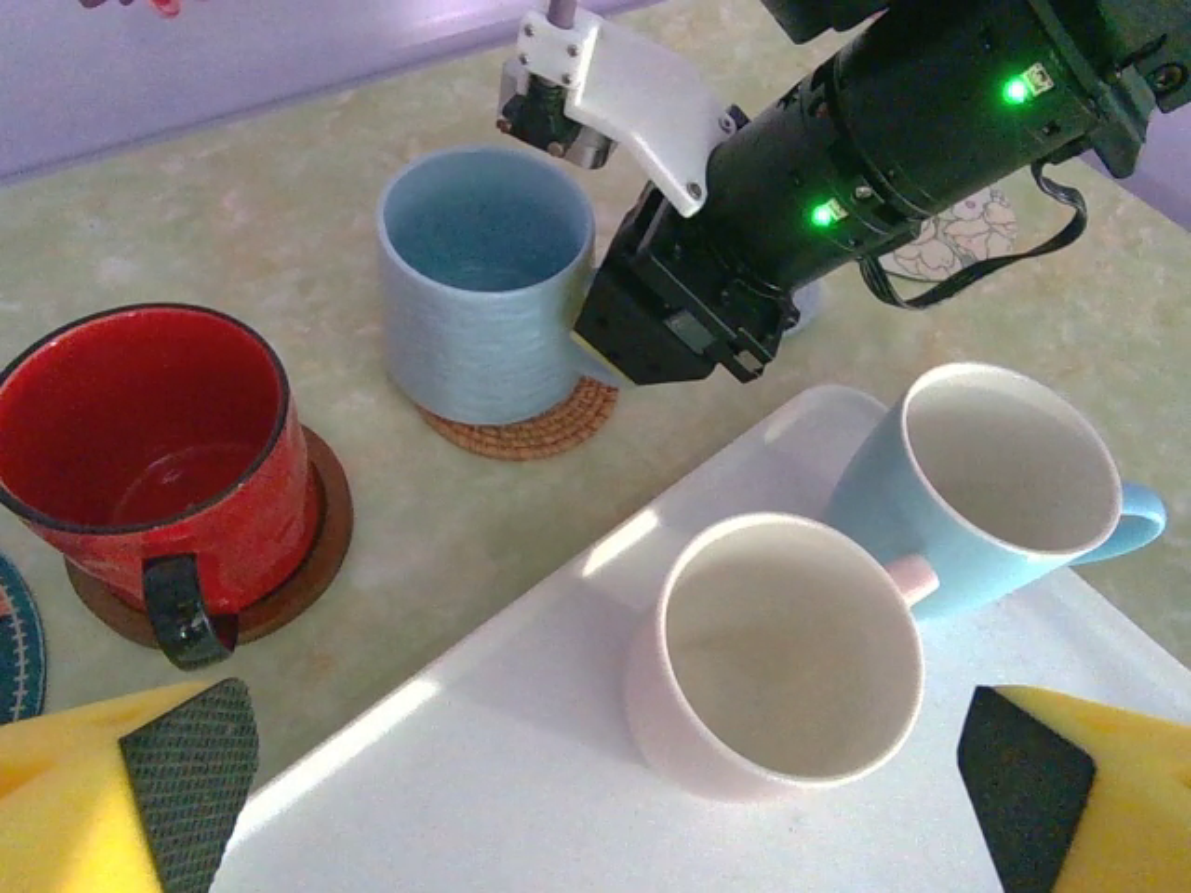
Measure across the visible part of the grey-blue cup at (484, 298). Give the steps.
True size ~ 12.1 cm
Edges: (484, 146), (484, 423)
Apparent size = 423 - 146 = 277 px
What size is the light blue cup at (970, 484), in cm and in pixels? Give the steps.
True size ~ 7.6 cm
Edges: (894, 405), (1052, 571)
Apparent size = sqrt((1052 - 894)**2 + (571 - 405)**2) = 229 px
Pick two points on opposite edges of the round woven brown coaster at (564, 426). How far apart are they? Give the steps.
True size ~ 8.2 cm
Edges: (447, 439), (610, 409)
Apparent size = sqrt((610 - 447)**2 + (439 - 409)**2) = 166 px
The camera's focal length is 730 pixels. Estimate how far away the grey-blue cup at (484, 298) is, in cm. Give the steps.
Distance = focal length * true size / apparent size = 730 * 12.1 / 277 = 31.9 cm
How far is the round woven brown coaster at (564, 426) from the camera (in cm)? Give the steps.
Distance = focal length * true size / apparent size = 730 * 8.2 / 166 = 36.1 cm
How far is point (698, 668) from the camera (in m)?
0.300
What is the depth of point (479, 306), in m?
0.277
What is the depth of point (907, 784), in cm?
29.4
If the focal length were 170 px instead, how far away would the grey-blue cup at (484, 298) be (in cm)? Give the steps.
Distance = focal length * true size / apparent size = 170 * 12.1 / 277 = 7.4 cm
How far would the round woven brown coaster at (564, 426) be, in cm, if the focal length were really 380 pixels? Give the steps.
Distance = focal length * true size / apparent size = 380 * 8.2 / 166 = 18.8 cm
